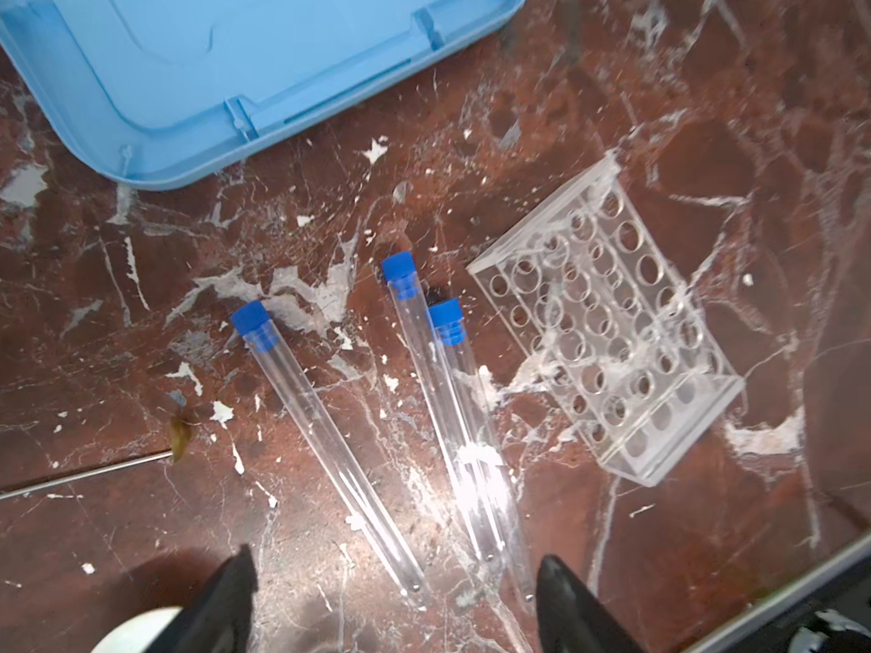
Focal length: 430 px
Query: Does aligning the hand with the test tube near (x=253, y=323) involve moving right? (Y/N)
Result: N
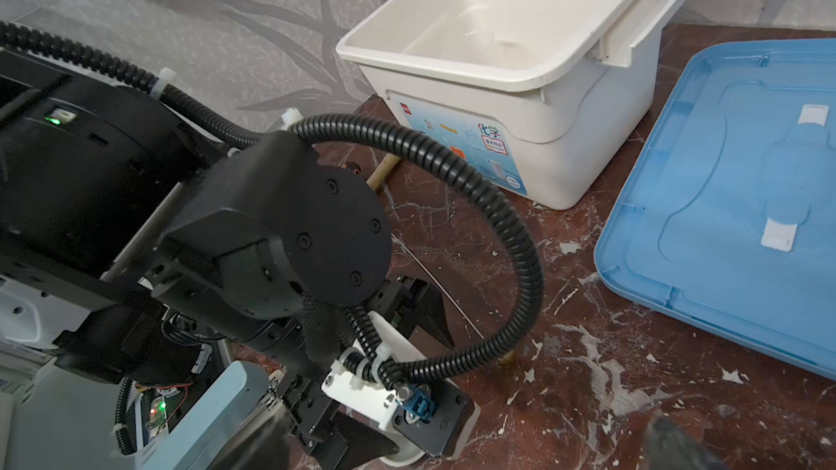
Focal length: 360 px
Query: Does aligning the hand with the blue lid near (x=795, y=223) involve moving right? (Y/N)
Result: Y
